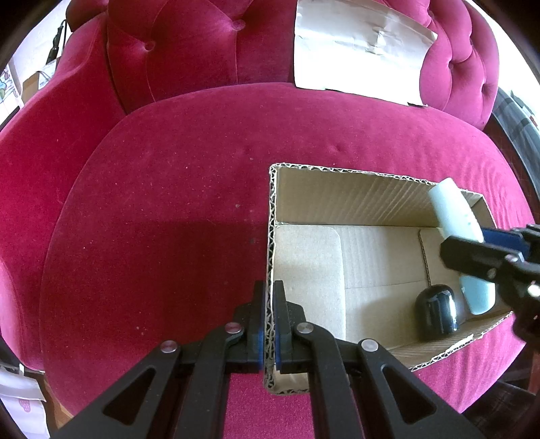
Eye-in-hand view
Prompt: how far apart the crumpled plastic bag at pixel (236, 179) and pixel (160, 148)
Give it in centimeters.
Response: not in the image

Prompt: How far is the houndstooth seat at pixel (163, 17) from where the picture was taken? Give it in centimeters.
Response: no houndstooth seat visible

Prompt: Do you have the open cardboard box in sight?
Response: yep

